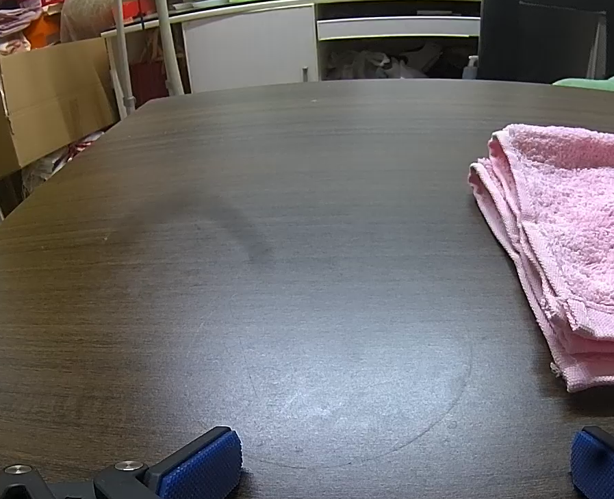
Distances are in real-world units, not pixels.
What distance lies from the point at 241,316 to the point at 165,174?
19.7cm

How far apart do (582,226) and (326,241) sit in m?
0.127

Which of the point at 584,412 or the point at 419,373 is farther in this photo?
the point at 419,373

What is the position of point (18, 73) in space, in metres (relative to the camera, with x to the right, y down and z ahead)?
(-0.826, -0.505, 1.211)

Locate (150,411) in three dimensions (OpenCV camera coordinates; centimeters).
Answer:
(-6.0, 5.7, 17.8)

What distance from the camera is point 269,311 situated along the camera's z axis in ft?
0.722

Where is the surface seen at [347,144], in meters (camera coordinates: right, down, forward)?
(0.029, -0.080, 0.386)

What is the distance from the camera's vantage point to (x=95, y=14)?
157.0 cm

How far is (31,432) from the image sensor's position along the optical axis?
17.4 cm

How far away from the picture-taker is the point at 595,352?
156 mm

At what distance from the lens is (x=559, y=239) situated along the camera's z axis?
0.202 m

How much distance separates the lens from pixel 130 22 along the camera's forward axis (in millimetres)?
1467

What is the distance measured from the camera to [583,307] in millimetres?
161

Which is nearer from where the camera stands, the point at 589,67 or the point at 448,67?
the point at 589,67

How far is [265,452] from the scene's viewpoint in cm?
15.6

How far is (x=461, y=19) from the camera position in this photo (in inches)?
54.91

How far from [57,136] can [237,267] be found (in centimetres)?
143.2

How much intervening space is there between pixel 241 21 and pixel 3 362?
1.423 m

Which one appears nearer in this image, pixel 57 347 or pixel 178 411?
pixel 178 411

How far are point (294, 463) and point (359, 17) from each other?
1528mm

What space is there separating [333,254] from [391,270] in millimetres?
32

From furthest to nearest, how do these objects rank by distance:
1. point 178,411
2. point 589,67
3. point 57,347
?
point 589,67 > point 57,347 > point 178,411

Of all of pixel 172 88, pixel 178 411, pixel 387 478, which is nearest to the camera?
pixel 387 478
